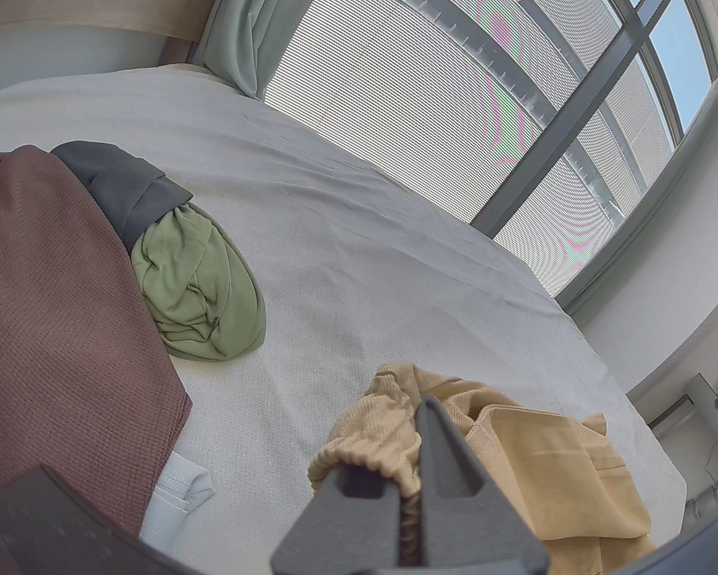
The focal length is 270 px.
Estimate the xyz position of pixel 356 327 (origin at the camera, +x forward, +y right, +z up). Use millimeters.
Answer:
(296, -3, -44)

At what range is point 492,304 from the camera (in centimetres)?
57.2

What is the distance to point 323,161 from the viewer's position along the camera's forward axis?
2.254 ft

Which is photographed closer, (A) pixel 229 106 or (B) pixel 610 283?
(A) pixel 229 106

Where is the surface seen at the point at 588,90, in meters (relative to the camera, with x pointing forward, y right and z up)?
(0.821, 1.170, 1.017)

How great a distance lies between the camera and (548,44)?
2.404 feet

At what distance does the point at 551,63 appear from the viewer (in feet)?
2.614

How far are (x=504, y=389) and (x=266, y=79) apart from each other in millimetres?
1170

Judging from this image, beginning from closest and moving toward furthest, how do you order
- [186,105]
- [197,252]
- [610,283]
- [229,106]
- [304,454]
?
1. [304,454]
2. [197,252]
3. [186,105]
4. [229,106]
5. [610,283]

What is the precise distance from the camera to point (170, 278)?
0.179 meters

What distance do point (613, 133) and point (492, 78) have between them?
2.883 feet

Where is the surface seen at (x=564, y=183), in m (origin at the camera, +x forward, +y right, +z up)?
(1.141, 1.153, 0.576)

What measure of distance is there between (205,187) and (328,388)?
28.4 cm

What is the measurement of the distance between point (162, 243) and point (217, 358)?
3.87 inches

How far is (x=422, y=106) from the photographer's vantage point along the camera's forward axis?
3.145 feet

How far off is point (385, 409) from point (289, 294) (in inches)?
9.21

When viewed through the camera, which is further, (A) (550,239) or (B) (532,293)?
(A) (550,239)

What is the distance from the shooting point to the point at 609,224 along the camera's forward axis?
1333mm

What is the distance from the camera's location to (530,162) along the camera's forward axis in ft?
3.672

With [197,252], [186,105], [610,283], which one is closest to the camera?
[197,252]

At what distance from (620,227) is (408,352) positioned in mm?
2017

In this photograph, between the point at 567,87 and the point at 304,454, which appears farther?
the point at 567,87

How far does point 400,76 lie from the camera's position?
866mm
